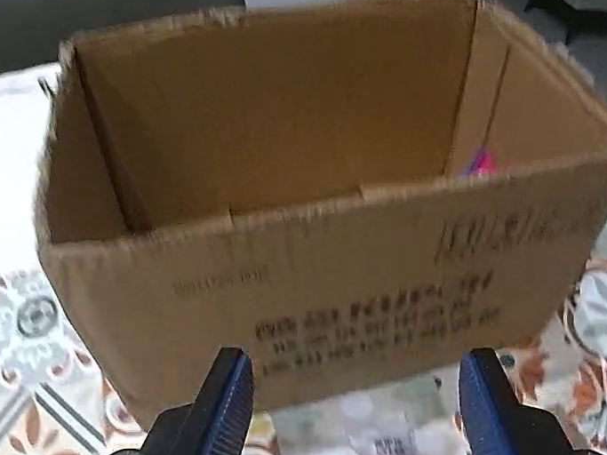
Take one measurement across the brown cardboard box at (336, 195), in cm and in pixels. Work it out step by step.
True span: about 19.7 cm
Opposite edges: (312, 7), (362, 386)
Apparent span = sqrt((362 - 312)^2 + (386 - 7)^2) = 382 px
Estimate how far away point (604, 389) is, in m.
0.289
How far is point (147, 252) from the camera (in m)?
0.157
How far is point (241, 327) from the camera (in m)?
0.201
